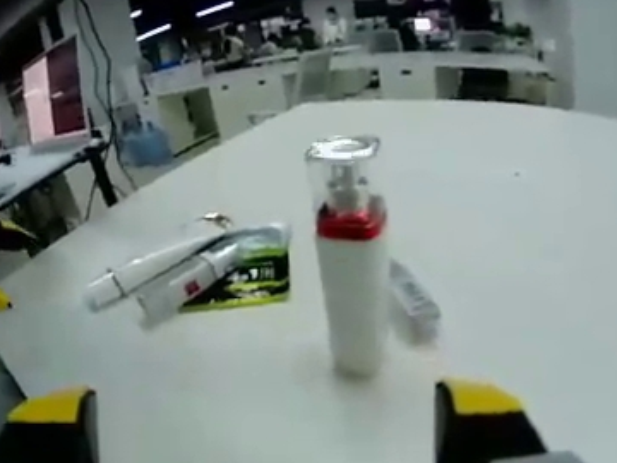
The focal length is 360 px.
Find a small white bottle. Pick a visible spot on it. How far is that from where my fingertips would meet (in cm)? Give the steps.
Where the fingertips would meet: at (295, 376), depth ~ 12.8 cm
Small white bottle: at (350, 213), depth ~ 19.2 cm
Forward = object depth - fingertip depth = 19.2 - 12.8 = 6.4 cm
Right of the fingertips ~ 3.5 cm
Down from the fingertips ~ -6.4 cm
Distance = sqrt(forward**2 + right**2 + down**2) = sqrt(6.4**2 + 3.5**2 + (-6.4)**2) = 9.7 cm
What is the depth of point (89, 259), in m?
0.506
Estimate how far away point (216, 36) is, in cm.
496.2
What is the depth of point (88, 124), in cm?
64.5
